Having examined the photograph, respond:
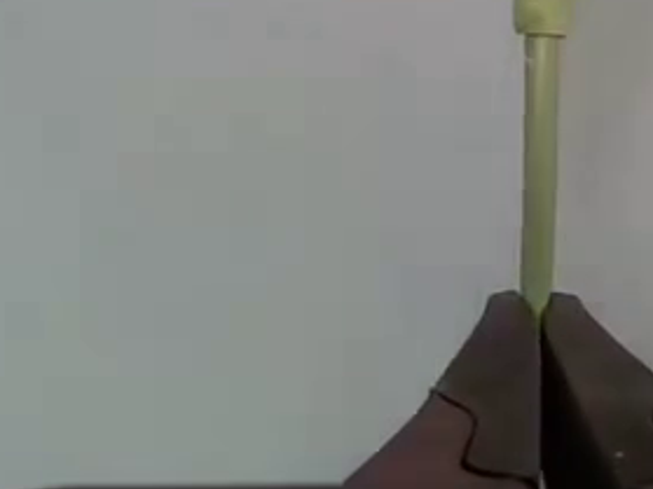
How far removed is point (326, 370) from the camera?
0.22m

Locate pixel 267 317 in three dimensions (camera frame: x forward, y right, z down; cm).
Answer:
(22.3, -1.5, 2.0)

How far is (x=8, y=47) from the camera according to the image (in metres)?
0.26

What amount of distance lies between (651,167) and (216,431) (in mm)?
146

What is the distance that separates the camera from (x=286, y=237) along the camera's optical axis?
217 mm

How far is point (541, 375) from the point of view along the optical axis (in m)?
0.08

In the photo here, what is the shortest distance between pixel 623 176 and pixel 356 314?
0.264 feet

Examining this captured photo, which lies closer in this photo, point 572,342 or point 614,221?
point 572,342

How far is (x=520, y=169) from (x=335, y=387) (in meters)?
0.08

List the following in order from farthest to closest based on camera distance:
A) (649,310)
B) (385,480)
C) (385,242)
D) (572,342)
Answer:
(385,242), (649,310), (572,342), (385,480)

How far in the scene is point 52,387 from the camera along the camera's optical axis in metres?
0.26

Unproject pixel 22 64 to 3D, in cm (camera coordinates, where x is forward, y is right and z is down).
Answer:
(25.6, -9.4, -5.7)

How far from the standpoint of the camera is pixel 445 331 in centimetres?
19.8

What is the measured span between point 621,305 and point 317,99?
0.10 m

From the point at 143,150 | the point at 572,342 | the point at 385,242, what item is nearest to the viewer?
the point at 572,342

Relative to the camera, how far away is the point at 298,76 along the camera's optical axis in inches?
8.30

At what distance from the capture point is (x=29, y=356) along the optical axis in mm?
267

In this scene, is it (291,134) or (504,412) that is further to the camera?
(291,134)

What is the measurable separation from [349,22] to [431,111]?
3.4 centimetres

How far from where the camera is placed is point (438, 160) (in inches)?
7.64

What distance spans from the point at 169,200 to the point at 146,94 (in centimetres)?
3.2

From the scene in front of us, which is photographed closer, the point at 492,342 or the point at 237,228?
the point at 492,342

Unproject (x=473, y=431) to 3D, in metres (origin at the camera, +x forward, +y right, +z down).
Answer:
(0.066, 0.013, 0.016)
